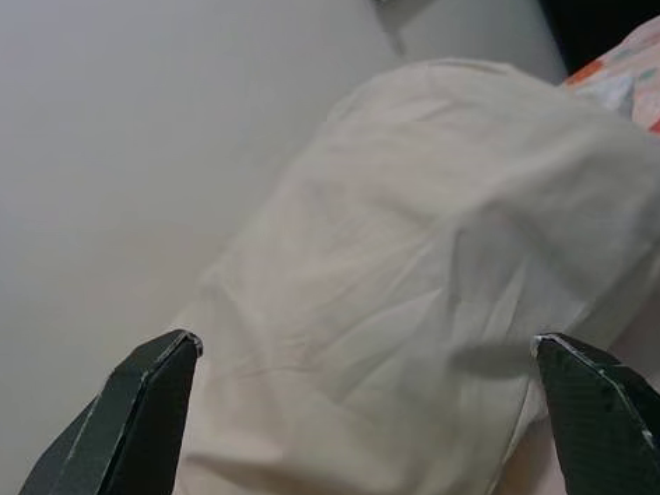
Question: Estimate the distance from the camera to the spot at pixel (123, 158). Report lengths in centimetres. Leave out the unit.
Answer: 90.4

Question: Estimate the distance from the camera to the spot at pixel (389, 367). Report lengths in centimetres. Leave out the unit.
Answer: 25.9

Question: Estimate the distance from the camera to the spot at pixel (477, 147). Report lengths in centimetres. Leave out the unit.
Answer: 29.4

Question: Estimate the distance from the camera to the spot at pixel (80, 213). Report lengths in centimetres. Leave out the unit.
Answer: 87.3

Question: Estimate the distance from the camera to the spot at pixel (657, 52). Report lengths in centimetres. Leave out the unit.
Answer: 49.0

